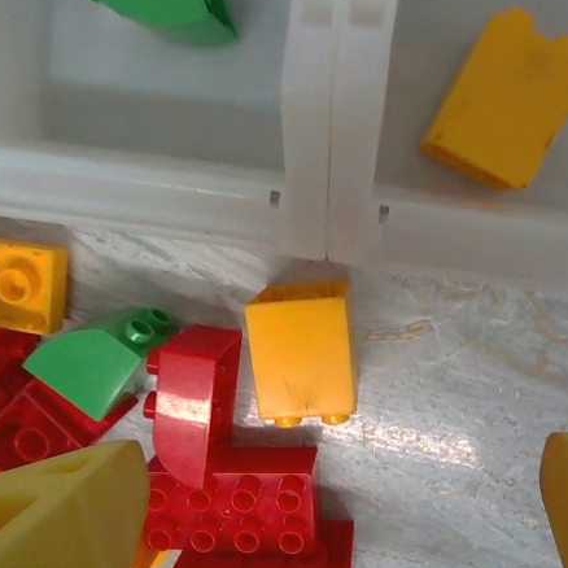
Is a small rightward camera yaw a good way to centre the green brick located at <91, 365>?
A) yes B) no
B

Which way should the green brick located at <91, 365> slide to get closer to the centre of the photo, left or right?
A) left B) right
B

